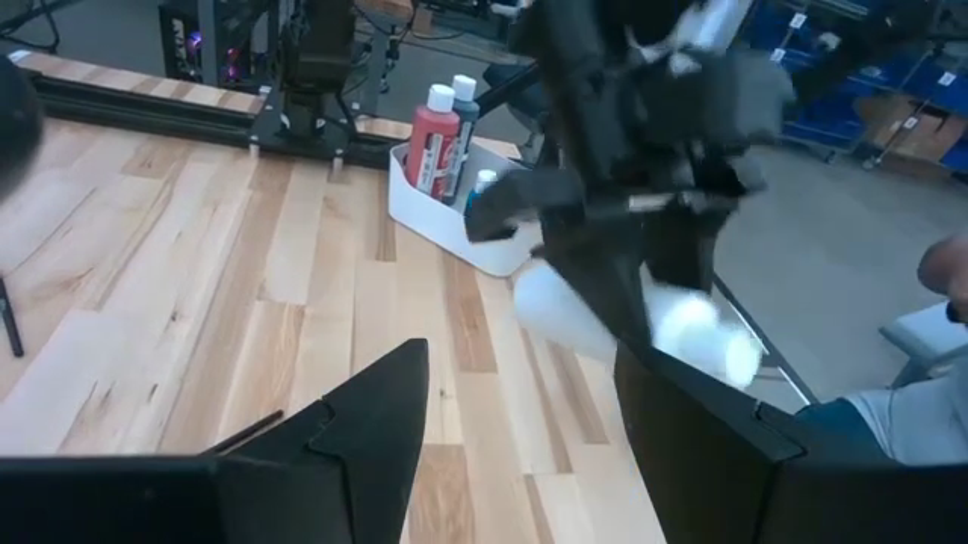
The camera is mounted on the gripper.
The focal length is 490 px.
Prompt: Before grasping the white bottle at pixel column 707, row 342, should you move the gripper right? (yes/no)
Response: yes

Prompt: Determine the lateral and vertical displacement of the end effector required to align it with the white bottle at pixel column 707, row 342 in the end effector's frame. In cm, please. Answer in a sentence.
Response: It's 9.0 centimetres right and 4.9 centimetres down in the gripper's frame.

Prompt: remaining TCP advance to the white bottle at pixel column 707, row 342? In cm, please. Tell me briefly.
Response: 10.3 centimetres ahead.

